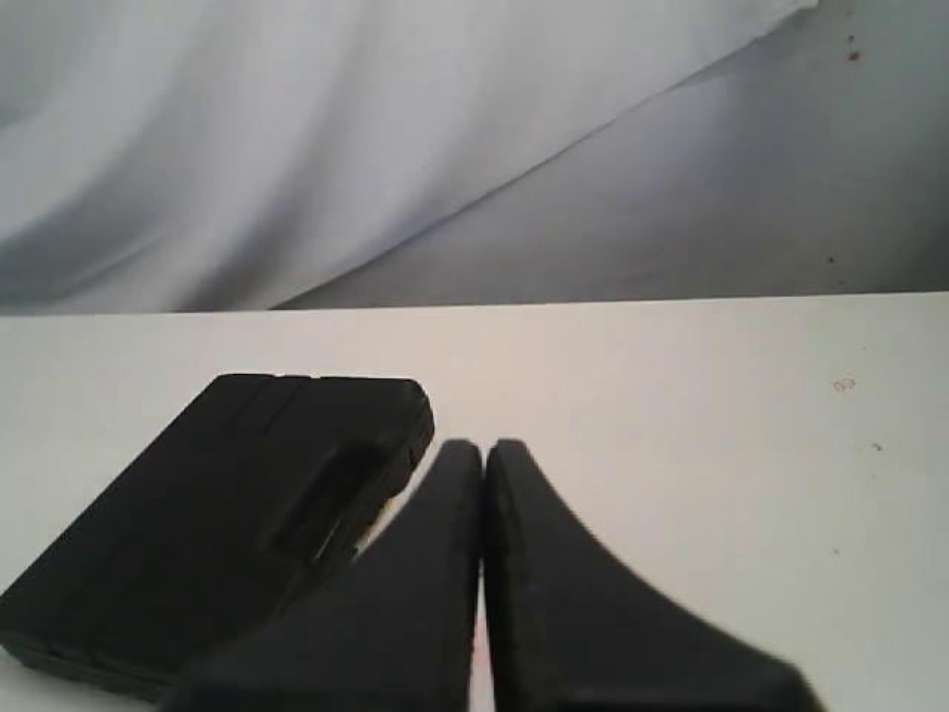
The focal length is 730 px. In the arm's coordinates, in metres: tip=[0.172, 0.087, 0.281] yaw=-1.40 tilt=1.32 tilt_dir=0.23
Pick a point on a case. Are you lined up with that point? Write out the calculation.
Case: at (224, 519)
Spot straight below the gripper: below the image
Offset right in the image ≈ -0.235 m
Offset up in the image ≈ 0.262 m
Image right, in the arm's axes = (cos(yaw), sin(yaw)) = (cos(-1.40), sin(-1.40)) = (0.170, -0.985)
Image up, in the arm's axes = (-sin(yaw), cos(yaw)) = (0.985, 0.170)
Move = offset right * image right + offset up * image up = -0.235 * (0.170, -0.985) + 0.262 * (0.985, 0.170) = (0.218, 0.276) m
New position = tip + move = (0.172, 0.087) + (0.218, 0.276) = (0.390, 0.363) m
Distance to move = sqrt(0.218^2 + 0.276^2) = 0.352 m
Lined up (within 0.02 m)? 0.352 >= 0.02, so no
